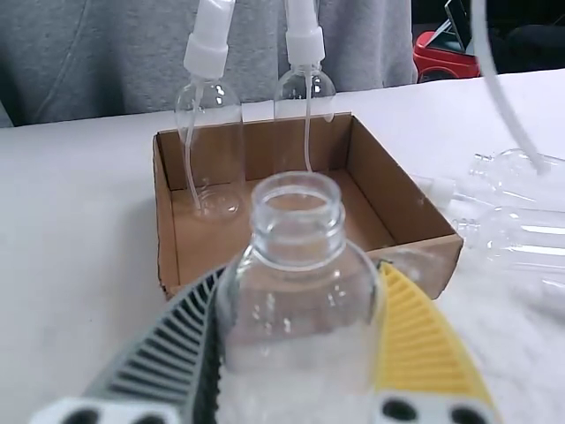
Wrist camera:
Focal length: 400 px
### Which has the larger depth value, the point at [70, 382] or the cardboard box near [231, 237]?
cardboard box near [231, 237]

### Is the camera closer to the point at [111, 225] than to the point at [402, 93]? Answer yes or no.
Yes

### If you measured from the camera, would the point at [337, 163] or the point at [79, 93] be closer?
point at [337, 163]

### Which sits closer to the camera, the point at [499, 130] or the point at [310, 109], in this frame?
point at [310, 109]

